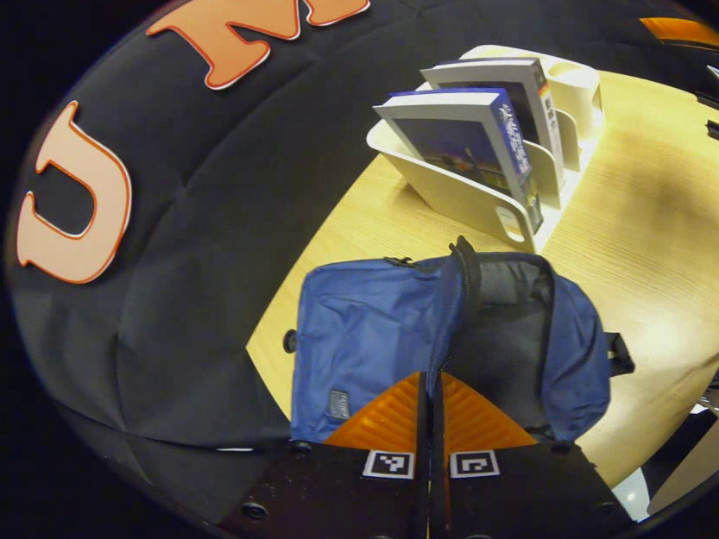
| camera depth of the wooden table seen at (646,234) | 21 centimetres |
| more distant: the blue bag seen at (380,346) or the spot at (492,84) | the blue bag seen at (380,346) |
